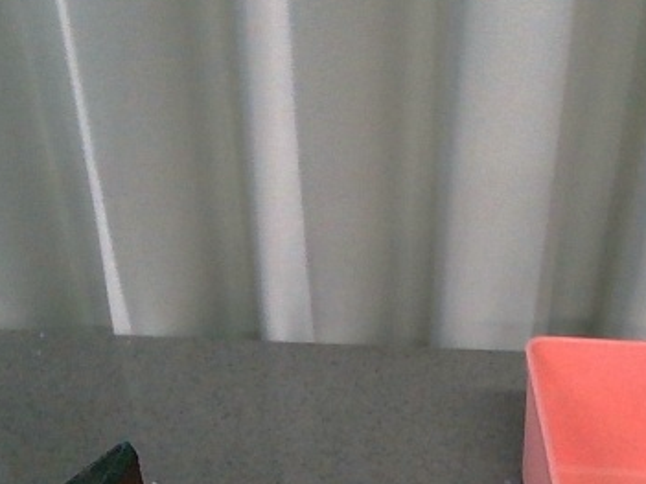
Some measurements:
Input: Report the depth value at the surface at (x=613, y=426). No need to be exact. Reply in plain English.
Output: Somewhere near 50 centimeters.
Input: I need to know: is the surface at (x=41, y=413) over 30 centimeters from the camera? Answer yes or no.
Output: yes
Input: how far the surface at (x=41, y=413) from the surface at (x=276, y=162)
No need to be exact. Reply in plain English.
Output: About 28 centimeters.
